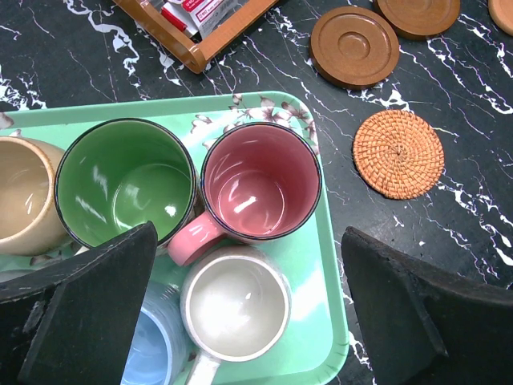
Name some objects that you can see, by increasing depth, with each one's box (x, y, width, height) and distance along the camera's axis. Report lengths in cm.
beige mug: [0, 136, 67, 120], 23.4 cm
blue mug: [121, 282, 71, 103], 29.0 cm
green mug: [55, 118, 143, 131], 30.5 cm
white mug: [180, 245, 111, 140], 30.6 cm
green tray: [0, 91, 349, 294], 31.4 cm
pink mug: [168, 123, 154, 142], 33.4 cm
wooden box: [114, 0, 164, 74], 33.5 cm
woven rattan coaster: [353, 110, 91, 89], 35.9 cm
brown wooden coaster: [310, 6, 89, 83], 38.1 cm
brown wooden coaster: [374, 0, 86, 40], 39.1 cm

